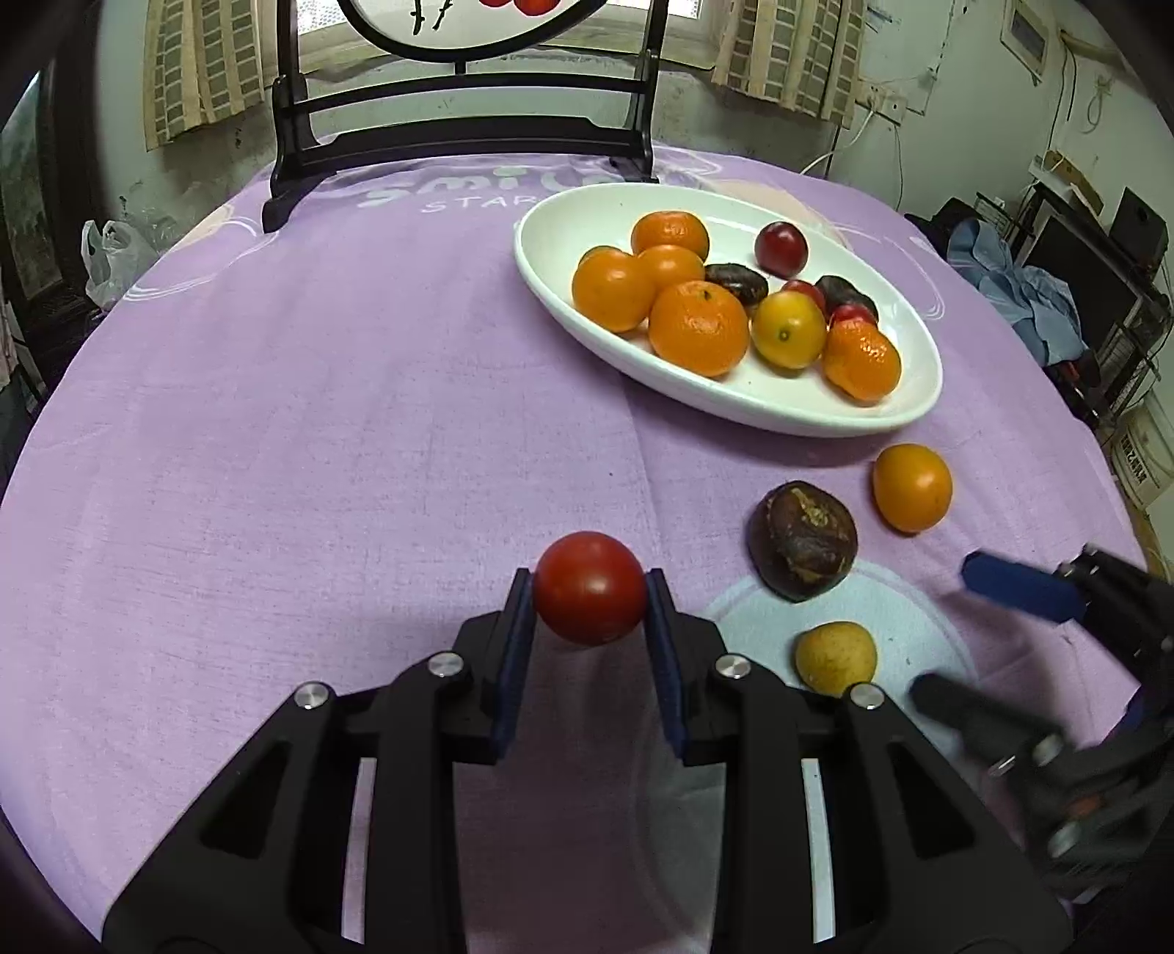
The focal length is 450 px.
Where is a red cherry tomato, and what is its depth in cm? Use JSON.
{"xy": [589, 588], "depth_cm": 10.5}
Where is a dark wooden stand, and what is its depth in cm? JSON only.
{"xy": [456, 140], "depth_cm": 32.9}
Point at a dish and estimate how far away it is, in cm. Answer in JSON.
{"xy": [734, 404], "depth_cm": 14.9}
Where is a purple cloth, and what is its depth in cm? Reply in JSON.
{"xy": [294, 404], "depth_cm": 16.5}
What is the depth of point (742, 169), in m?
0.41
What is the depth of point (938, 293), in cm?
31.6
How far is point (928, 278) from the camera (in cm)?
33.0
